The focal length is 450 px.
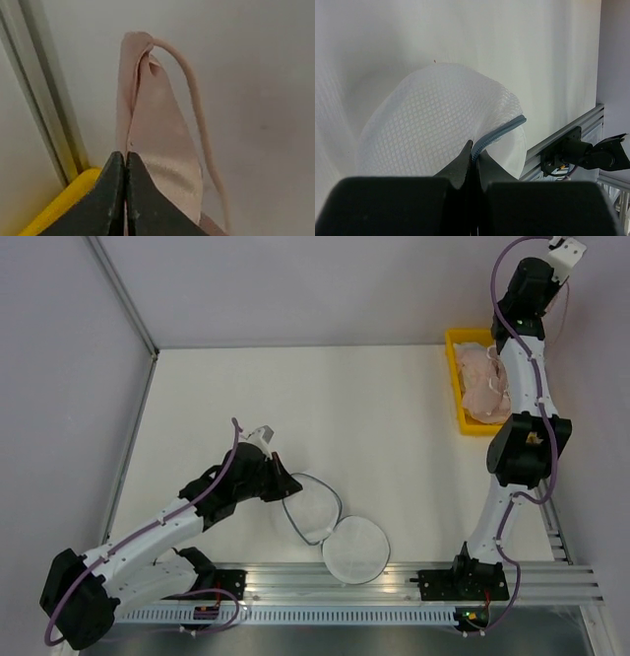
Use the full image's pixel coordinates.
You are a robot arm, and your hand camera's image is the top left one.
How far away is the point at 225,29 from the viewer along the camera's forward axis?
22.3cm

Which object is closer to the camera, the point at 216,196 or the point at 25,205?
the point at 216,196

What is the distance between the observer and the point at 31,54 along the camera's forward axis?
355mm

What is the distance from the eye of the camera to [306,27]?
0.634 feet

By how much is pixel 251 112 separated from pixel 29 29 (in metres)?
0.184

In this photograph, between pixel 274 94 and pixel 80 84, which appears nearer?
pixel 274 94

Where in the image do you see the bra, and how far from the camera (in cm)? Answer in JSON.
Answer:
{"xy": [160, 128], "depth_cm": 24.0}

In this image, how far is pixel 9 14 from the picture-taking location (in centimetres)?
31.6

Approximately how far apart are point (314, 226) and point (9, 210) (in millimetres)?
288

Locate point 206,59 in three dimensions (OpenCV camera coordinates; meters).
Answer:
(0.027, -0.033, 0.247)

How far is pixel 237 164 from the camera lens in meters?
0.305

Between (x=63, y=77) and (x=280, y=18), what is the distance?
0.218m

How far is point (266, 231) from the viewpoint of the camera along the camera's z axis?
1.137 ft

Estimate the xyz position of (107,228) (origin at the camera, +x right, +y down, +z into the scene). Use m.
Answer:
(-0.010, 0.021, 0.087)

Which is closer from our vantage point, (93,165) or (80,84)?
(80,84)

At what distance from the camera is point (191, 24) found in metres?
0.235

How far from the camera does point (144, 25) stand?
25.9 centimetres

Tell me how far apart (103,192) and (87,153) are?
36.3 cm
